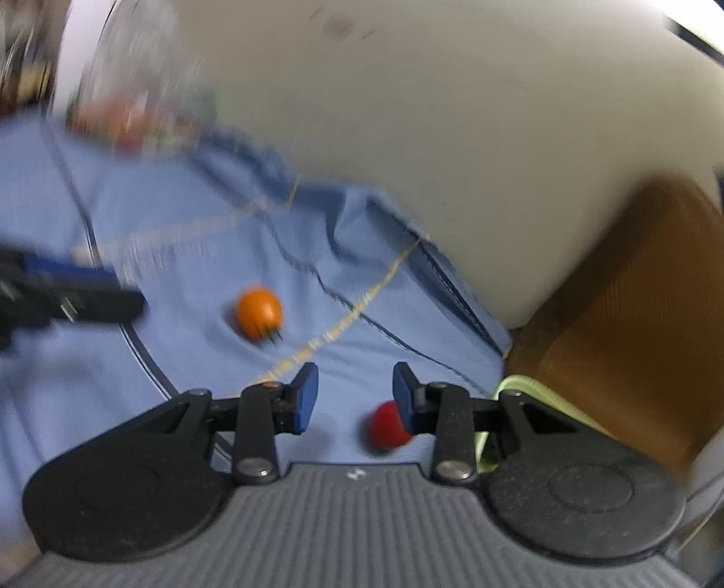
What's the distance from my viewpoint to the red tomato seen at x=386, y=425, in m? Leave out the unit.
0.17
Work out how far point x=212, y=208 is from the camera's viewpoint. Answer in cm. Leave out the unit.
28
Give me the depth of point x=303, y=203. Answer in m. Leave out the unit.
0.34
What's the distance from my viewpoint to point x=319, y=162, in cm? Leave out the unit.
38
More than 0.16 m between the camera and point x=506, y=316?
Yes
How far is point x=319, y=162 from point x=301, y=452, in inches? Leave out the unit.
13
